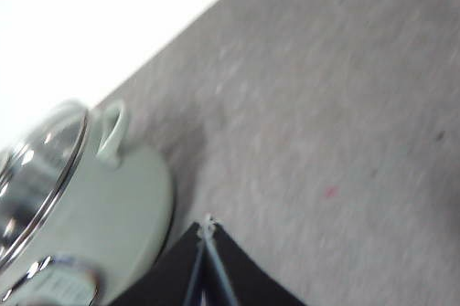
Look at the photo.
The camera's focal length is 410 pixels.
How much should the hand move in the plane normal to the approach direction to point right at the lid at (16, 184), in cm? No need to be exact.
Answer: It's 23 centimetres to the left and 14 centimetres down.
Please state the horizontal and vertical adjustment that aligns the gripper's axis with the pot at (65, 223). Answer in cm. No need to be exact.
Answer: Aligning the claw with the pot at (65, 223) in the gripper's own frame takes 12 centimetres to the left and 12 centimetres down.
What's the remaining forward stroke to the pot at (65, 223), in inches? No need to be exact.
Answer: 8 inches ahead.
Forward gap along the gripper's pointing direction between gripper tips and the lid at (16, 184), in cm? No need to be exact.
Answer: Something like 33 centimetres.
